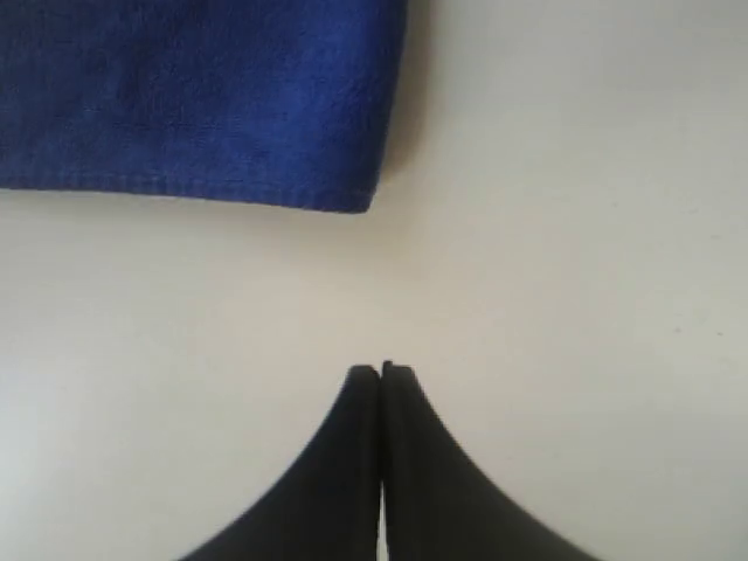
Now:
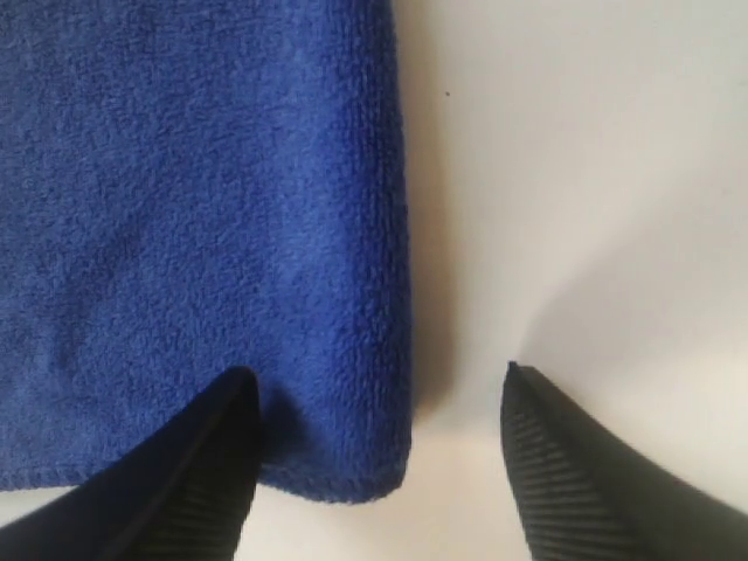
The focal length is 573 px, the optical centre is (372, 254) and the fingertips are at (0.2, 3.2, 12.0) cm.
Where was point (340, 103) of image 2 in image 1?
out of view
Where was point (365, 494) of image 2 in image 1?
[337, 206]
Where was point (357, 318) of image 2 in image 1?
[365, 81]
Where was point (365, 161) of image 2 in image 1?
out of view
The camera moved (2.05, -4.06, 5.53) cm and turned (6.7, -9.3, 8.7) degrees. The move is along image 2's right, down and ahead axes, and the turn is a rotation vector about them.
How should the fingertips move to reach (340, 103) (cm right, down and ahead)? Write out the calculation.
Same point in image 1: out of view, so can't triangulate
Depth by eye: about 10.4 cm
Right of the camera = (x - centre x) * depth / focal length = (340 - 372) * 10.4 / 573 = -0.6 cm
Down from the camera = (y - centre y) * depth / focal length = (103 - 254) * 10.4 / 573 = -2.7 cm
Offset = (right, down, depth) - fingertips = (-0.6, -2.7, 10.4) - (0.2, 3.2, 12.0) = (-0.8, -5.9, -1.6) cm
Would closing now pinch that exact spot? no
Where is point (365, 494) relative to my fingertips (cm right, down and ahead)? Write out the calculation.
Same point in image 1: (337, 206)
Lens distortion: small
Without the rotation = (337, 206) rotated by (-6.7, 9.3, -8.7) degrees = (428, 272)
Shift in y = 272 - 494 = -222 px
Pixels from centre = 272 - 254 = 18 px
Depth = (focal length * move down - pixels from centre * move ahead) / shift = (573 * (-4.06) - 18 * 5.53) / (-222) = (-2326.38 - 99.54) / (-222) = -2425.92 / (-222) = 10.9 cm
Right of the camera = (x - centre x) * depth / focal length = (365 - 372) * 10.9 / 573 = -0.1 cm
Down from the camera = (y - centre y) * depth / focal length = (494 - 254) * 10.9 / 573 = 4.6 cm
Offset = (right, down, depth) - fingertips = (-0.1, 4.6, 10.9) - (0.2, 3.2, 12.0) = (-0.3, 1.4, -1.1) cm
Would closing now pinch that exact spot? yes
